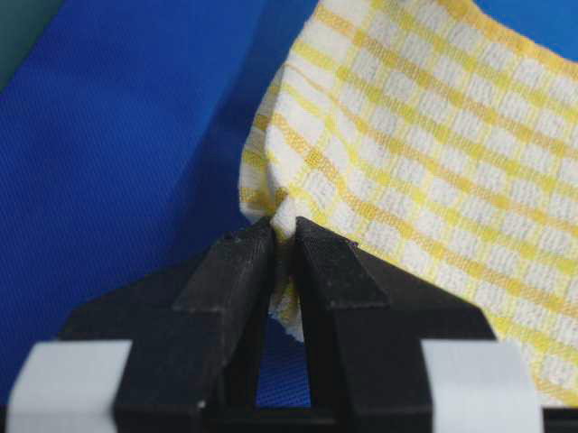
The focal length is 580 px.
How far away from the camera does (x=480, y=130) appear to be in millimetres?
206

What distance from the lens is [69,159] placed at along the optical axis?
225mm

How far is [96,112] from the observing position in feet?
0.759

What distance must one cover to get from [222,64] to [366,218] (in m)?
0.091

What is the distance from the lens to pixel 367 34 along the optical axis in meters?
0.211

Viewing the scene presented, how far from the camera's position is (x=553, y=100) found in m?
0.206

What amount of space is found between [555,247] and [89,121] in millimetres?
180

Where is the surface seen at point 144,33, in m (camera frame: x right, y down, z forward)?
(-0.057, -0.076, 0.243)

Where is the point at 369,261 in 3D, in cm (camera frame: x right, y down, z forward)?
(1.7, 0.9, 10.9)

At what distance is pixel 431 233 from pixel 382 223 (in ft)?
0.057

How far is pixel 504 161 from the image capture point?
20.3cm

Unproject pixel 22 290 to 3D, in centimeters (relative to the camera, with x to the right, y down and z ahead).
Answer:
(-9.3, 2.8, 20.7)

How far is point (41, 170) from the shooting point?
0.224 m

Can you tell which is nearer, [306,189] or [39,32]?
[306,189]

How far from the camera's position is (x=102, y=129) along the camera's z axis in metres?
0.228

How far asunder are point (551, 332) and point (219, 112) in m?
0.143

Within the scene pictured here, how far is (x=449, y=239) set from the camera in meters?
0.197

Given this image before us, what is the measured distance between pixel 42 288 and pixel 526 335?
169 mm

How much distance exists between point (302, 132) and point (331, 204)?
26 mm
